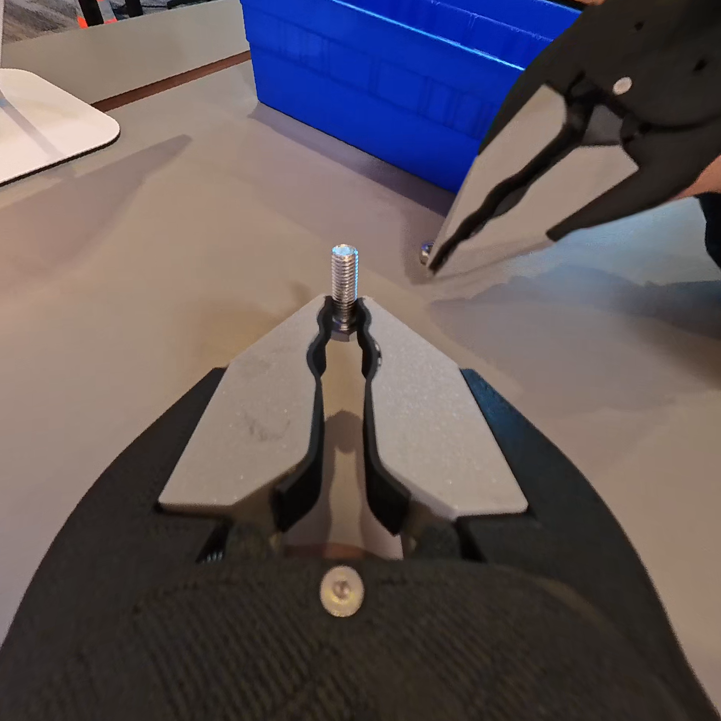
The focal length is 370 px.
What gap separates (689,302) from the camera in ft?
0.939

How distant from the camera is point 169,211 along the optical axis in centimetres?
25.0

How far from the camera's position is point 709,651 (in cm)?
16.6

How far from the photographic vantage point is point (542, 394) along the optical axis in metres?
0.220

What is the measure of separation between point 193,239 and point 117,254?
0.046 metres

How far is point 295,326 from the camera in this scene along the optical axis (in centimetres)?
11.0

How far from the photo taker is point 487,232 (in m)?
0.189

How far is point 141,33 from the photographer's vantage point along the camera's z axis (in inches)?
15.82

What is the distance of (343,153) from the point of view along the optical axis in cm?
32.7

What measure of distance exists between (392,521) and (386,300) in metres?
0.178

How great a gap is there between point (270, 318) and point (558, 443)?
173 mm

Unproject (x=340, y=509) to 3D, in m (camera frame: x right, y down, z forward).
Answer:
(-0.010, 0.065, 0.169)

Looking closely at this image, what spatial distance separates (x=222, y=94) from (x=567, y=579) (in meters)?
0.459

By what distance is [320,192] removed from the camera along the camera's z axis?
0.289 m

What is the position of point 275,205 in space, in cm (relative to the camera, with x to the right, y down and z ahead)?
(-6.7, -12.0, 27.2)

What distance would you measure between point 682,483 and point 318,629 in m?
0.232

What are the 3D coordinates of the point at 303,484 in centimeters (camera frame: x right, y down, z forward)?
(-1.1, 2.3, 7.3)

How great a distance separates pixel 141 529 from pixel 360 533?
119 millimetres
